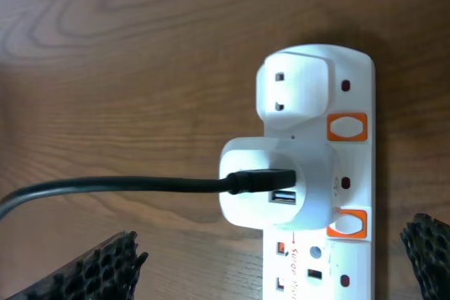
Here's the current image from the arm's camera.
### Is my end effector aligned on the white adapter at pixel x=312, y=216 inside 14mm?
nope

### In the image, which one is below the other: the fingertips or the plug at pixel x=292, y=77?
The fingertips appear below the plug at pixel x=292, y=77 in the image.

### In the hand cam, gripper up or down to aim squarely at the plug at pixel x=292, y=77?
Up.

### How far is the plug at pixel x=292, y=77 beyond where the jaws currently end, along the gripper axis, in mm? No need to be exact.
That'd be 98mm.

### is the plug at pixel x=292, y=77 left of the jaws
nope

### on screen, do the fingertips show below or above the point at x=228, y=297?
The fingertips appear above the point at x=228, y=297 in the photo.

